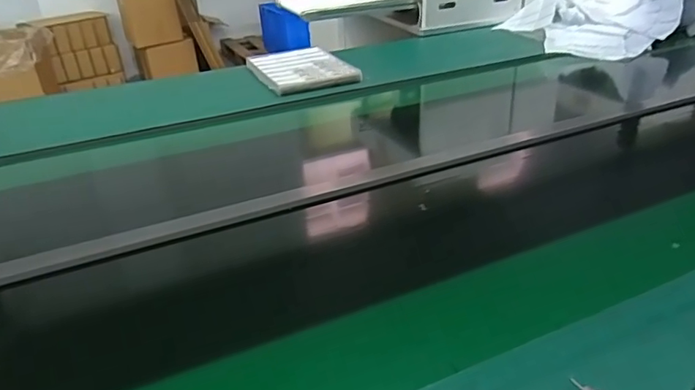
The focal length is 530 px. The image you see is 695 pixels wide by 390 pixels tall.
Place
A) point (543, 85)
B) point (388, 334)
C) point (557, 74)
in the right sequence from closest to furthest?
1. point (388, 334)
2. point (557, 74)
3. point (543, 85)

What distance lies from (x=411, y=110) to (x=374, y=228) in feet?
2.070

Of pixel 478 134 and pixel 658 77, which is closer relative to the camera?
pixel 658 77

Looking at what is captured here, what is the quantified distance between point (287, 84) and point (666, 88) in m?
1.483

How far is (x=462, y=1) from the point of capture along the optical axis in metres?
1.857

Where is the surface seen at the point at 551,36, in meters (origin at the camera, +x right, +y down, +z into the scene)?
(0.666, -0.520, 1.727)

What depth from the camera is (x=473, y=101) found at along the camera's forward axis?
2.129m

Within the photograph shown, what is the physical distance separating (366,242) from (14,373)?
1.926m

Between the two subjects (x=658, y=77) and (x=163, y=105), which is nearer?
(x=163, y=105)

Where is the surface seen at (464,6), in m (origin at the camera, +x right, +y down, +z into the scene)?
(0.414, -0.668, 1.873)

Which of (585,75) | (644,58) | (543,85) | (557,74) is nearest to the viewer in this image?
(644,58)

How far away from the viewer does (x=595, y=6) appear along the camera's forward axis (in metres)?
1.767

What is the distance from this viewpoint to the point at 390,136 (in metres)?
2.606

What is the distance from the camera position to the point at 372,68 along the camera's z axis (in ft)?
8.418

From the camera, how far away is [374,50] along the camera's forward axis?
97.13 inches

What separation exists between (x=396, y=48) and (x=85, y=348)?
75.73 inches

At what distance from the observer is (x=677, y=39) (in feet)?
5.815

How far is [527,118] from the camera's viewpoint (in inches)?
90.12

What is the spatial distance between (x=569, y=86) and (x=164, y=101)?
1941mm

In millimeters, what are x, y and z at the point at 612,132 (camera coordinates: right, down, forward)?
(1047, -247, 2087)

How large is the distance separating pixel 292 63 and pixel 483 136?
1.077 meters

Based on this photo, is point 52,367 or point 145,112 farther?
point 145,112

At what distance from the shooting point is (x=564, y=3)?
1730 millimetres
